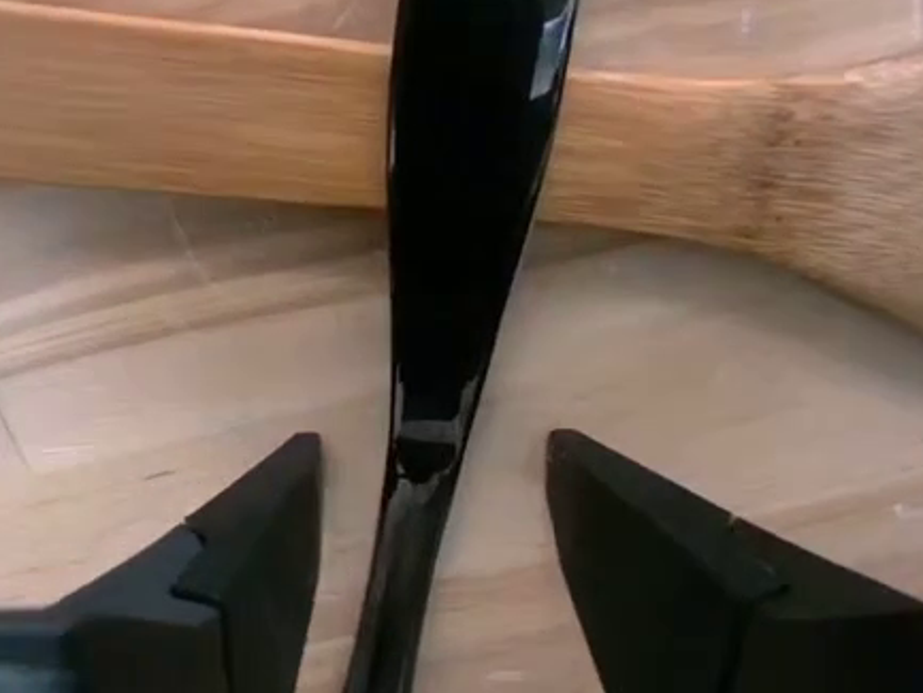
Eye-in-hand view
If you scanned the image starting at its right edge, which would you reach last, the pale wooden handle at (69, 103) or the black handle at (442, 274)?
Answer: The pale wooden handle.
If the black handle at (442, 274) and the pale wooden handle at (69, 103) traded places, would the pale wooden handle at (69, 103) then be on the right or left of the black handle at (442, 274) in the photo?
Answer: Right.
